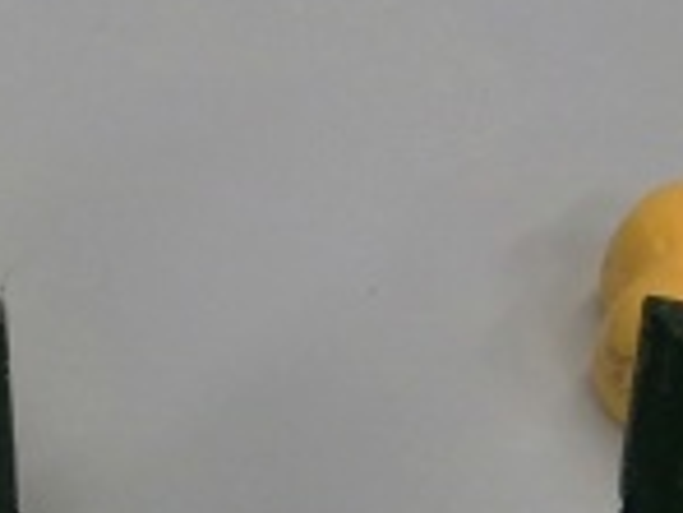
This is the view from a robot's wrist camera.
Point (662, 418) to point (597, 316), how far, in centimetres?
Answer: Around 13.9 cm
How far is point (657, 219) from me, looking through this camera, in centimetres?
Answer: Around 21.2 cm
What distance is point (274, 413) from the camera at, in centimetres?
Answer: Around 20.9 cm
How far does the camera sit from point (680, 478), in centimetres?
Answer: Around 9.4 cm
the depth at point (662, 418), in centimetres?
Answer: Around 9.8 cm
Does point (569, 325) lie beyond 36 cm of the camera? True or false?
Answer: False
